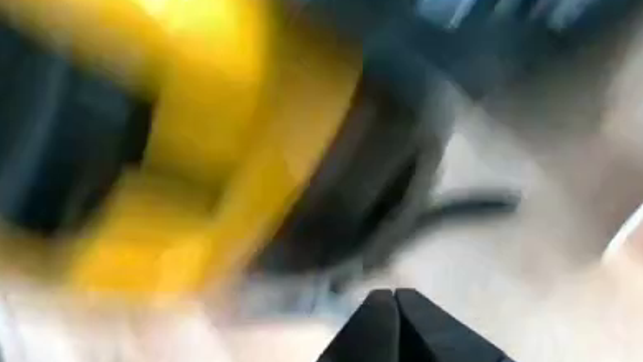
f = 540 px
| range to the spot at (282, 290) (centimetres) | 27.0 |
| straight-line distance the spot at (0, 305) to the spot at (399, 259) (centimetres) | 28.1 |
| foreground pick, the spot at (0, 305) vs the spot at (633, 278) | spot at (633, 278) |
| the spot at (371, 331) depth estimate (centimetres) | 8.1 |
